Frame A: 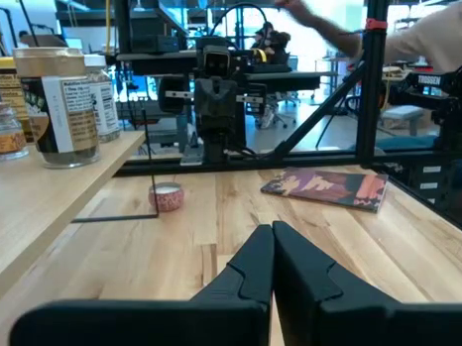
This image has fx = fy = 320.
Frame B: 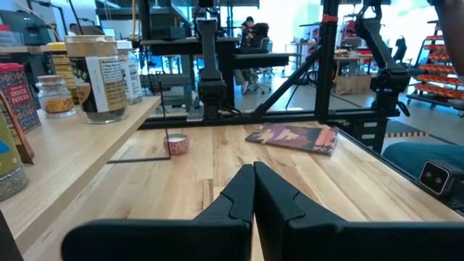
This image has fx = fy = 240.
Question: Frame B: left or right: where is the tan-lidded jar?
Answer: left

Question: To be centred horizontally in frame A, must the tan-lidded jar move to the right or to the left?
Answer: right

